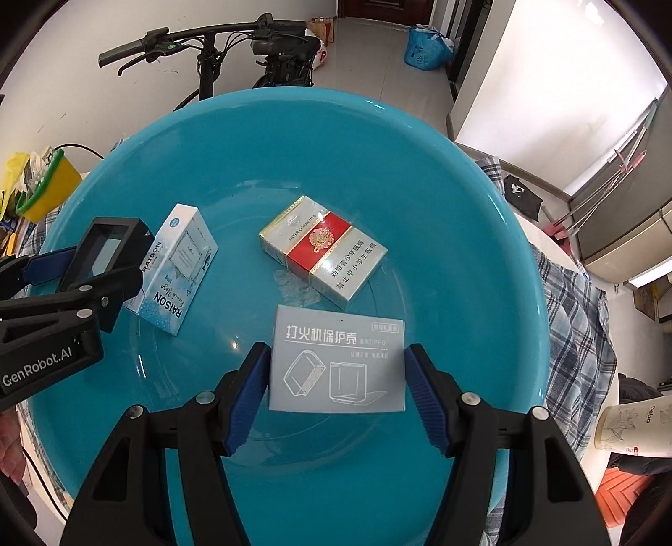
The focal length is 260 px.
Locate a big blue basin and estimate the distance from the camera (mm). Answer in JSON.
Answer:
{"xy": [441, 177], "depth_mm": 156}

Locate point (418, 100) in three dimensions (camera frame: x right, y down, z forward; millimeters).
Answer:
(574, -1239, 1391)

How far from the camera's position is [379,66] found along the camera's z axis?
1.543m

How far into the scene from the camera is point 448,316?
16.0 cm

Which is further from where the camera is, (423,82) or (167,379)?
(423,82)

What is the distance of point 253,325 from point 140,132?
0.203 m

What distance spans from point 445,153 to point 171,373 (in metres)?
0.265

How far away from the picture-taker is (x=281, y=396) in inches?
3.86

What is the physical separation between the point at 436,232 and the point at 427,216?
14mm

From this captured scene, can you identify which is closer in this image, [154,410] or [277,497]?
[277,497]

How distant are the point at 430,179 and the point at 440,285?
0.075m

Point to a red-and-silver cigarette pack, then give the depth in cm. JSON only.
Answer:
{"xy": [323, 248], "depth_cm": 19.5}

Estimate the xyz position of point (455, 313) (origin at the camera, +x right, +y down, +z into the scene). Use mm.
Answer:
(79, 22, 154)

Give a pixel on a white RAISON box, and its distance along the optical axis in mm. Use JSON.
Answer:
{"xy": [176, 269], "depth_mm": 160}

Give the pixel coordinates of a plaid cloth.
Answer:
(576, 318)

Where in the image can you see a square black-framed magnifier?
(105, 248)

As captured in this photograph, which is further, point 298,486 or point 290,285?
point 290,285

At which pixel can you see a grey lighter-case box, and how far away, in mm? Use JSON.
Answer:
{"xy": [338, 360], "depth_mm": 109}

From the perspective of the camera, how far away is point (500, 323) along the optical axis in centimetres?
12.0

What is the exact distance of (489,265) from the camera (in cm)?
13.4

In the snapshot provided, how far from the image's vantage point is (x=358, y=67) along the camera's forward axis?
152.1 cm

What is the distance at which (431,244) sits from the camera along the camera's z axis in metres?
0.176

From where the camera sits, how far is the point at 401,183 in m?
0.182
